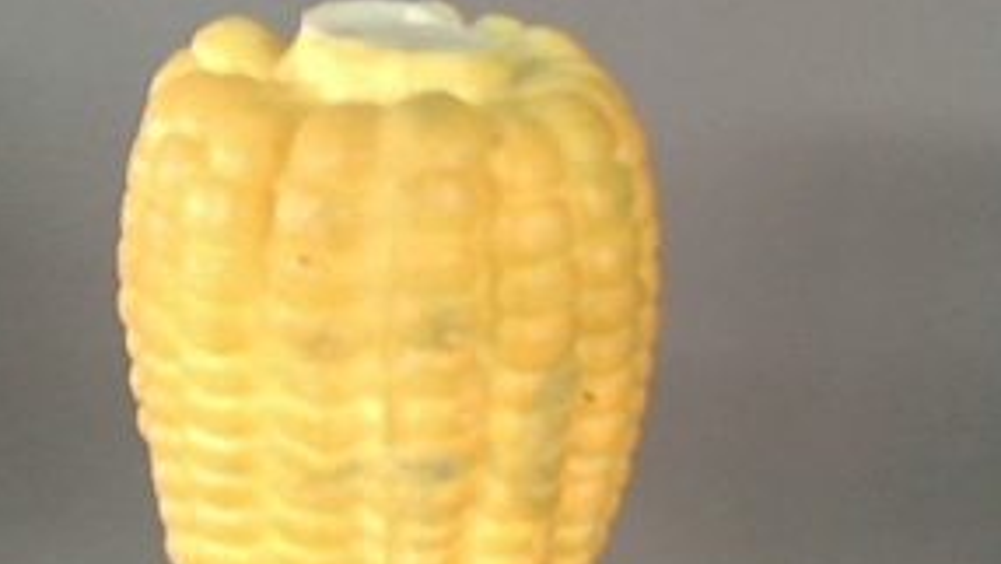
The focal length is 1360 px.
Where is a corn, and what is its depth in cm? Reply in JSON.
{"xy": [386, 239], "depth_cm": 11.3}
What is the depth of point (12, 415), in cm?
49.6
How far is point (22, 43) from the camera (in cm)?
46.9
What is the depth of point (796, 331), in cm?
44.7
